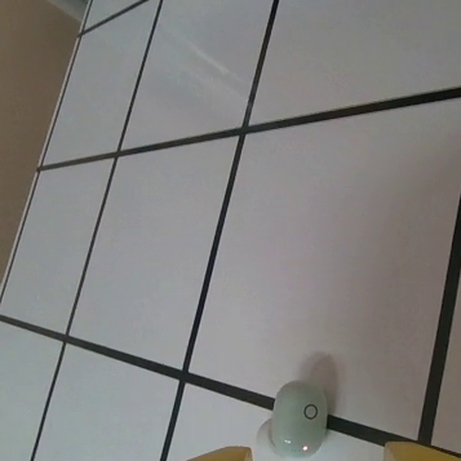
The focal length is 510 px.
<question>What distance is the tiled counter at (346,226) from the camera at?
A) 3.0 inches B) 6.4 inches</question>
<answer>B)</answer>
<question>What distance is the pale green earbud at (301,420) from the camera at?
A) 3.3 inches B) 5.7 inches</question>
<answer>B)</answer>
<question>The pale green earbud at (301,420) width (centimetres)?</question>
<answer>1.7 centimetres</answer>
